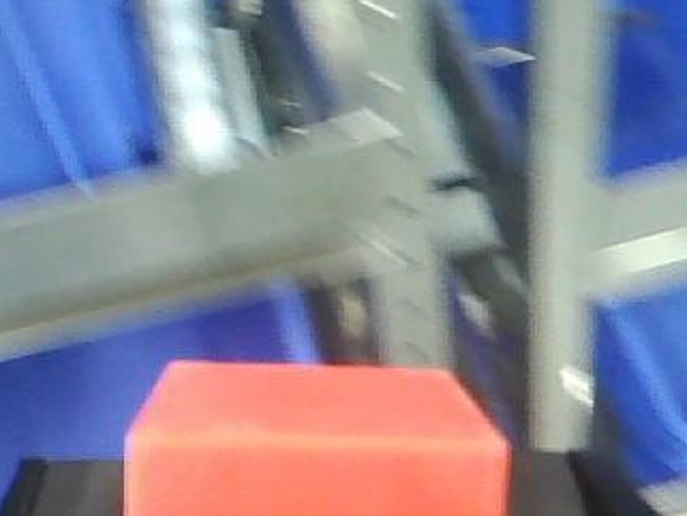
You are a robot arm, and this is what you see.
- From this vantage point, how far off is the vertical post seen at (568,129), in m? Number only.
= 0.615
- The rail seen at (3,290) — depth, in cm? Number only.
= 52.8
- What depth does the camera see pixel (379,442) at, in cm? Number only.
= 9.4
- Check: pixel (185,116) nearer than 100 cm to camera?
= yep
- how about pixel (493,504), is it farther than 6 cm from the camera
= yep
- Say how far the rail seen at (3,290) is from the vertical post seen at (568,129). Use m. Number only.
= 0.326
